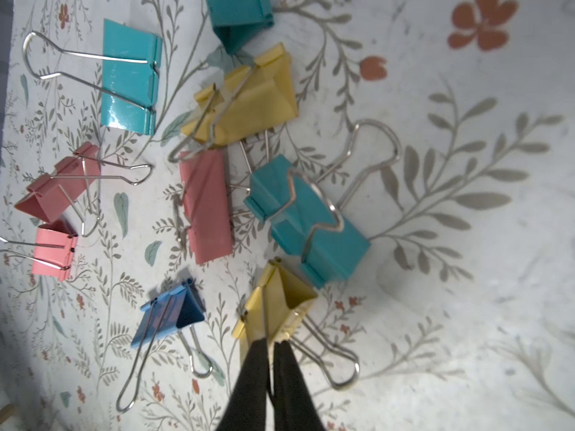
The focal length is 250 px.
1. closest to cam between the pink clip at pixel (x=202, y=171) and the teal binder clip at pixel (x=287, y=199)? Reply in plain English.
It looks like the teal binder clip is nearer.
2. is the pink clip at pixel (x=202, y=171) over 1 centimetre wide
yes
